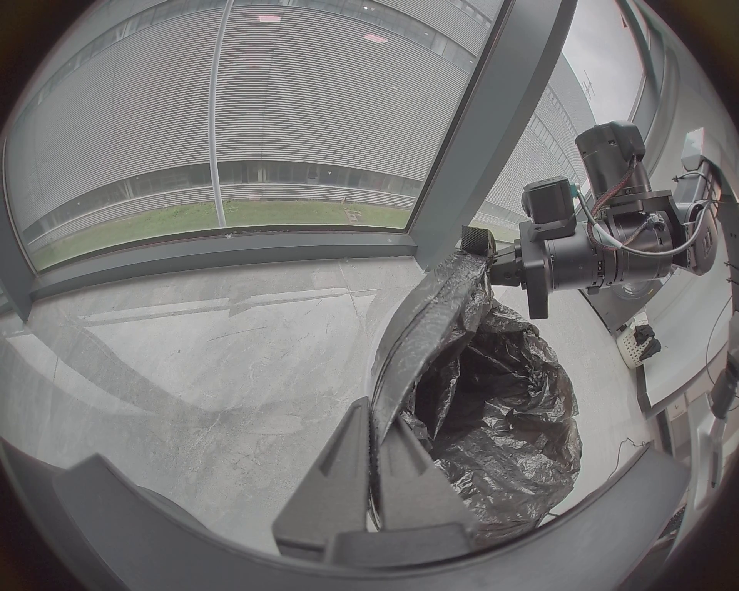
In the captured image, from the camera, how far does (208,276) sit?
39.6 centimetres

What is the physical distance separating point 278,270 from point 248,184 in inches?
8.66

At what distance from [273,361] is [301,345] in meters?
0.06

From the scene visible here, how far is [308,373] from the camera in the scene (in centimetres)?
33.6

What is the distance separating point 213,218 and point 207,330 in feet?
0.93

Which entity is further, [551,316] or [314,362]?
[551,316]

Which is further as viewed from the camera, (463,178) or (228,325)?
(463,178)

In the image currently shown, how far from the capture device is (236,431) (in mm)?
237

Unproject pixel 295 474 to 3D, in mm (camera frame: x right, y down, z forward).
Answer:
(-110, 265, 224)

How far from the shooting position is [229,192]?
37.5 cm

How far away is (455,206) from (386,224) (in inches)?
9.01

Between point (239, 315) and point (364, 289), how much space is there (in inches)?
11.70

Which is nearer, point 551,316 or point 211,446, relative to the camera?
point 211,446

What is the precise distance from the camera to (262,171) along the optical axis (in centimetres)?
37.3

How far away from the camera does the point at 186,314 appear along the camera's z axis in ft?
1.06

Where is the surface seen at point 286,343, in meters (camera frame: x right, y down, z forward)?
(-0.158, 0.090, 0.360)

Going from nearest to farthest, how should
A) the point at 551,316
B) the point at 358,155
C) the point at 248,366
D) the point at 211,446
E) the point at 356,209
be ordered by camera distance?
the point at 211,446
the point at 248,366
the point at 358,155
the point at 356,209
the point at 551,316

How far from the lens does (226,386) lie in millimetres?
275

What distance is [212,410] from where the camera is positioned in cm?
24.3

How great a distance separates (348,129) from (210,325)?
0.52 m

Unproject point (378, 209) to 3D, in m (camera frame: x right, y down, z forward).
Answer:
(0.029, -0.264, 0.575)

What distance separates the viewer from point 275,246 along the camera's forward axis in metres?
0.45

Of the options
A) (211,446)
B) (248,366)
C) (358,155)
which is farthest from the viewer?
(358,155)
